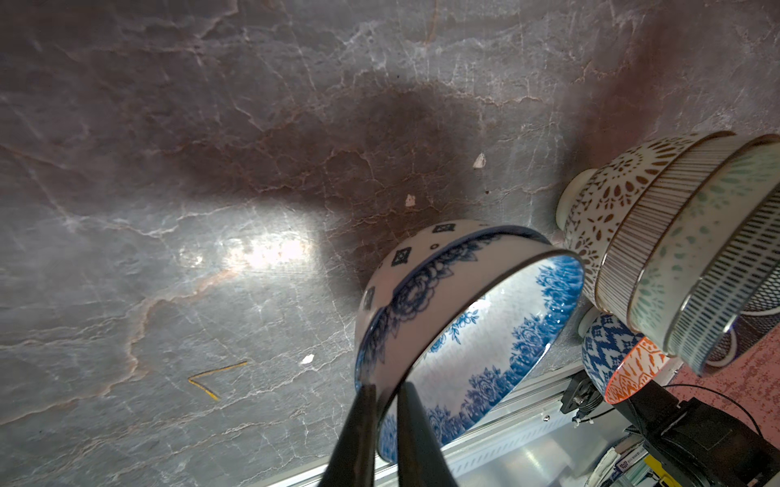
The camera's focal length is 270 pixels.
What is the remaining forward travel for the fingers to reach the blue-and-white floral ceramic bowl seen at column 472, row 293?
0.3 inches
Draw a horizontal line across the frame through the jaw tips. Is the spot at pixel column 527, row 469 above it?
no
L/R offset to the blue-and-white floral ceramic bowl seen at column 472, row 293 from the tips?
right: 1.1 inches
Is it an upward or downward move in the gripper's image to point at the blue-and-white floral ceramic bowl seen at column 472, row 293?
up
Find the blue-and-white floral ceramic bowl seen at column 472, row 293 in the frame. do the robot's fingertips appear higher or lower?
lower
